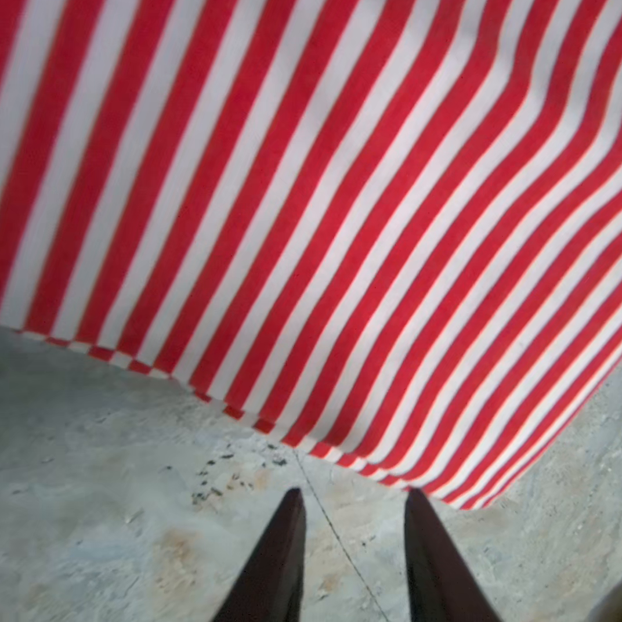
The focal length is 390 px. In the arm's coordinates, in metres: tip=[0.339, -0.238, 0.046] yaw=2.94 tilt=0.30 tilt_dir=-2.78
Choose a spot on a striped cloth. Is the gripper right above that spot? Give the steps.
Striped cloth: at (348, 167)
Going straight down, the gripper lands at: (324, 412)
Error right in the image ≈ 0.007 m
Error up in the image ≈ 0.073 m
Image right, in the arm's axes = (cos(yaw), sin(yaw)) = (cos(2.94), sin(2.94)) = (-0.980, 0.200)
Image up, in the arm's axes = (-sin(yaw), cos(yaw)) = (-0.200, -0.980)
Move = error right × image right + error up × image up = 0.007 × (-0.980, 0.200) + 0.073 × (-0.200, -0.980) = (-0.021, -0.070) m
Goal = tip + move = (0.339, -0.238) + (-0.021, -0.070) = (0.318, -0.308) m
Length of the move = √((-0.021)² + (-0.070)²) = 0.073 m
Lined up (within 0.02 m)? 0.073 ≥ 0.02, so no
